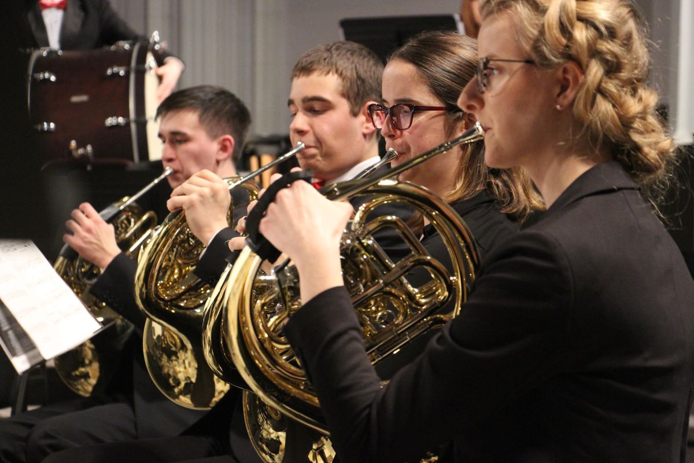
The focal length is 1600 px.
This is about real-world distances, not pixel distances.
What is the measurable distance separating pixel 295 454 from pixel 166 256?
1.11 m

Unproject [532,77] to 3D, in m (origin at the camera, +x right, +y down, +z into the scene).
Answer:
(0.24, -0.20, 2.11)

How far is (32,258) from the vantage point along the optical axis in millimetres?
3465

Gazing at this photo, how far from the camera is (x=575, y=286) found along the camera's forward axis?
186cm

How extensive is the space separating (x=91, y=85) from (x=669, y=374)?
5.55 m

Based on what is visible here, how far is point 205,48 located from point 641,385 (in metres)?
9.56

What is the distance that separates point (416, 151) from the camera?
3.29 metres

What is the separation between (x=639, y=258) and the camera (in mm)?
1996

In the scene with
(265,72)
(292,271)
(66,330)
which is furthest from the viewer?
(265,72)

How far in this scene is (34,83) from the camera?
24.0 ft

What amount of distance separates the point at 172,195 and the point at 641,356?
1.95 metres

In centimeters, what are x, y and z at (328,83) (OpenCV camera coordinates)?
(-5, -41, 441)

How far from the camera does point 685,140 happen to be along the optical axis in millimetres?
6430

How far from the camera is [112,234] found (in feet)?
15.3

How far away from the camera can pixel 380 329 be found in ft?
8.29

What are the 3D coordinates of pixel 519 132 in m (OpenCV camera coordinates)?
(0.23, -0.13, 2.16)

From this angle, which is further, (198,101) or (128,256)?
(198,101)

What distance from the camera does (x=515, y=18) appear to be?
2141 mm

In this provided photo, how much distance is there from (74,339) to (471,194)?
2.71 ft

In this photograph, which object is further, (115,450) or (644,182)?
(115,450)

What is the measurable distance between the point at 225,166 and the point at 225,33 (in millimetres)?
6297

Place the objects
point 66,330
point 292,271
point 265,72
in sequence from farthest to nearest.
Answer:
point 265,72 → point 66,330 → point 292,271

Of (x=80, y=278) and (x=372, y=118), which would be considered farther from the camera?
(x=80, y=278)
